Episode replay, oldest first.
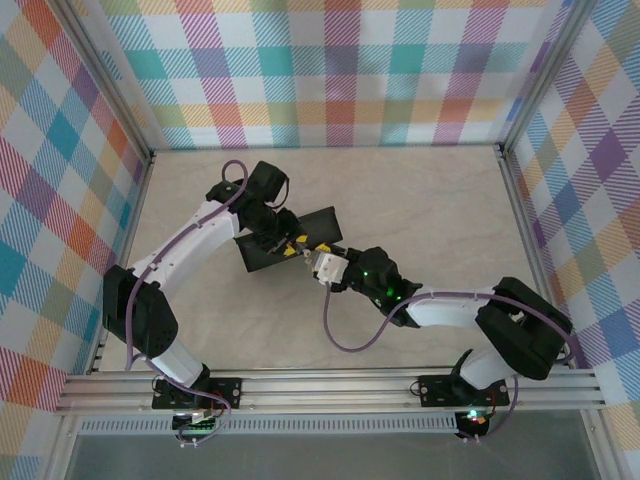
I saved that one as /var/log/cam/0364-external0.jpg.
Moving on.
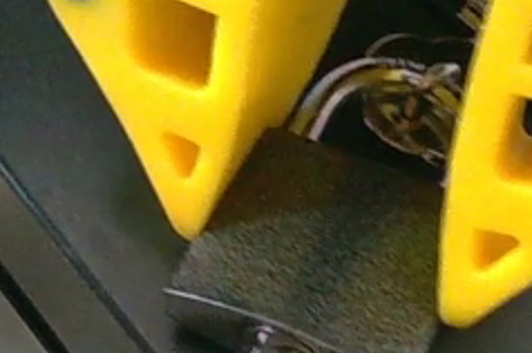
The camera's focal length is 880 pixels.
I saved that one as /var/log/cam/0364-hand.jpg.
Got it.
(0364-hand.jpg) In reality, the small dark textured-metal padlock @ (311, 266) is 2.9 cm wide.
